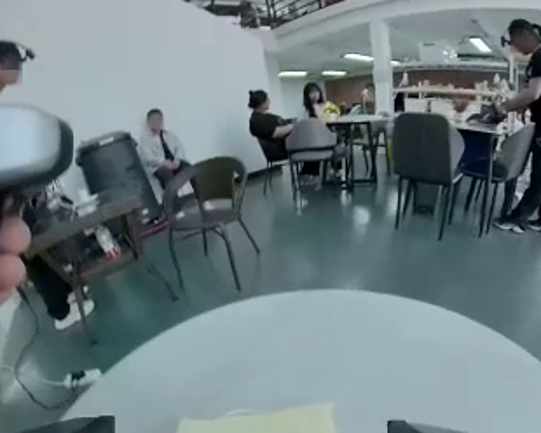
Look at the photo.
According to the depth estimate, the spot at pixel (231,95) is 3.60 m from the camera.
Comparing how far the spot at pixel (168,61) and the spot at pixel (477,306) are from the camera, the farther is the spot at pixel (168,61).
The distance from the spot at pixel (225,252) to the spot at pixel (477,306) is 1.60 m.
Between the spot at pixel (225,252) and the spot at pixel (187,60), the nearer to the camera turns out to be the spot at pixel (225,252).
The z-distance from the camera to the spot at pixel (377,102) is 4.54 m.
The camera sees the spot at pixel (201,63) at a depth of 3.24 m.
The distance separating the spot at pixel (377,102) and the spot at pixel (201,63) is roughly 2.95 m.
